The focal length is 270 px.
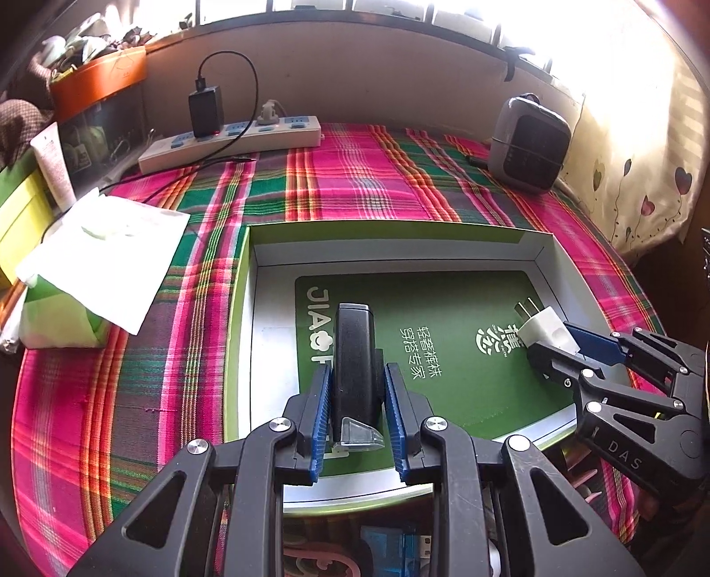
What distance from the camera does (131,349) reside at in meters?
0.13

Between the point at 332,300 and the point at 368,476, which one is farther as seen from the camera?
the point at 332,300

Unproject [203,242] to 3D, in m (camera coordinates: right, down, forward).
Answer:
(-0.119, -0.047, 0.189)

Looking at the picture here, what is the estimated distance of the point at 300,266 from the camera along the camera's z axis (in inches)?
7.02

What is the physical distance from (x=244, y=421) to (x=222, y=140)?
0.33 meters

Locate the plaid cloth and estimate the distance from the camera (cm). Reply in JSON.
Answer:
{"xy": [355, 177], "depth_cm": 26.9}

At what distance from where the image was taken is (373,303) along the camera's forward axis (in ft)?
0.55

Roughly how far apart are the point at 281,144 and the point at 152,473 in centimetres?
35.6

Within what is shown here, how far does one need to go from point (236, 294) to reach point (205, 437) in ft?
0.24

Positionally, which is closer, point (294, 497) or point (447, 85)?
point (294, 497)

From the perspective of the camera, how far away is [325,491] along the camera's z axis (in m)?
0.10

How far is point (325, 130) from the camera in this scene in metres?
0.36

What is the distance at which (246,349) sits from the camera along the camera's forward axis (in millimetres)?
131

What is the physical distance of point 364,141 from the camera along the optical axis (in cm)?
34.3

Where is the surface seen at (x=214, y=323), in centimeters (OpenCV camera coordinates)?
(-8.4, 1.3, 14.9)

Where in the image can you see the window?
[399,13]

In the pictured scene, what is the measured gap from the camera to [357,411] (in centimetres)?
10.2

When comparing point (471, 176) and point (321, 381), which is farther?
point (471, 176)

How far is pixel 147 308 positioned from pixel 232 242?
81 millimetres
